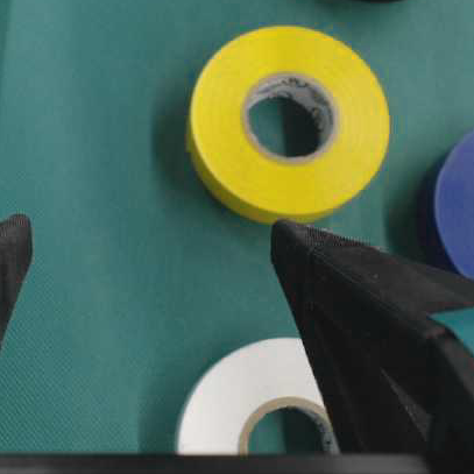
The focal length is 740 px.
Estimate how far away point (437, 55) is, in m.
0.305
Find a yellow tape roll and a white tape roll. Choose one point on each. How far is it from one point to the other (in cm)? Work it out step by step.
Yellow tape roll: at (298, 63), depth ≈ 28.0 cm
White tape roll: at (264, 377), depth ≈ 25.0 cm
Gap across the image ≈ 11.3 cm
Depth gap = 28.0 − 25.0 = 3.0 cm
Straight-line distance = √(gap across the image² + depth gap²) = √(11.3² + 3.0²) = 11.7 cm
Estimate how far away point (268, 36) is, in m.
0.282
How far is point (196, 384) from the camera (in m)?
0.252
